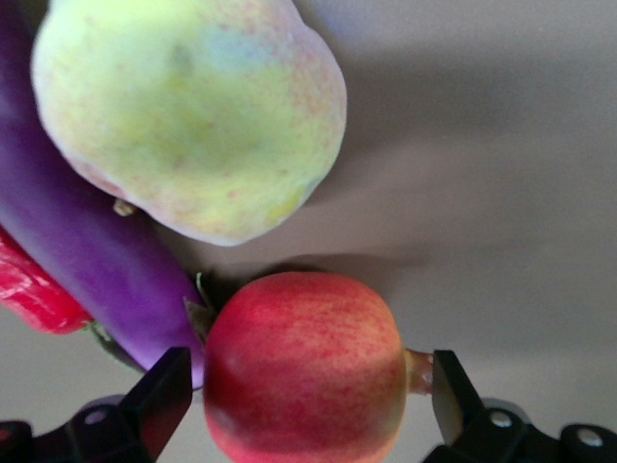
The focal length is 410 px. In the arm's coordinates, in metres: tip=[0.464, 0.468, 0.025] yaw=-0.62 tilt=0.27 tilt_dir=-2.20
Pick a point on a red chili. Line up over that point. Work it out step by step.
Red chili: pixel (29, 292)
Going straight down, the gripper lands at: (315, 359)
Gap right in the image ~ -0.107 m
Gap up in the image ~ 0.032 m
Image right, in the arm's axes = (cos(yaw), sin(yaw)) = (cos(-0.62), sin(-0.62)) = (0.814, -0.581)
Image up, in the arm's axes = (-sin(yaw), cos(yaw)) = (0.581, 0.814)
Move = gap right * image right + gap up * image up = -0.107 * (0.814, -0.581) + 0.032 * (0.581, 0.814) = (-0.069, 0.088) m
New position = tip + move = (0.464, 0.468) + (-0.069, 0.088) = (0.395, 0.556) m
Length of the move = sqrt((-0.069)**2 + 0.088**2) = 0.112 m
Lined up before the move (within 0.02 m)? 0.112 >= 0.02, so no
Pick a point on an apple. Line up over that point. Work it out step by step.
Apple: pixel (189, 93)
Going straight down, the gripper lands at: (315, 359)
Gap right in the image ~ -0.021 m
Gap up in the image ~ 0.108 m
Image right, in the arm's axes = (cos(yaw), sin(yaw)) = (cos(-0.62), sin(-0.62)) = (0.814, -0.581)
Image up, in the arm's axes = (-sin(yaw), cos(yaw)) = (0.581, 0.814)
Move = gap right * image right + gap up * image up = -0.021 * (0.814, -0.581) + 0.108 * (0.581, 0.814) = (0.046, 0.100) m
New position = tip + move = (0.464, 0.468) + (0.046, 0.100) = (0.510, 0.568) m
Length of the move = sqrt(0.046**2 + 0.100**2) = 0.110 m
Lined up before the move (within 0.02 m)? 0.110 >= 0.02, so no
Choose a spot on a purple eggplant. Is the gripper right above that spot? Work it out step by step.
Purple eggplant: pixel (107, 258)
Going straight down, the gripper lands at: (315, 359)
Gap right in the image ~ -0.070 m
Gap up in the image ~ 0.048 m
Image right, in the arm's axes = (cos(yaw), sin(yaw)) = (cos(-0.62), sin(-0.62)) = (0.814, -0.581)
Image up, in the arm's axes = (-sin(yaw), cos(yaw)) = (0.581, 0.814)
Move = gap right * image right + gap up * image up = -0.070 * (0.814, -0.581) + 0.048 * (0.581, 0.814) = (-0.029, 0.080) m
New position = tip + move = (0.464, 0.468) + (-0.029, 0.080) = (0.435, 0.548) m
Length of the move = sqrt((-0.029)**2 + 0.080**2) = 0.085 m
Lined up (within 0.02 m)? 0.085 >= 0.02, so no
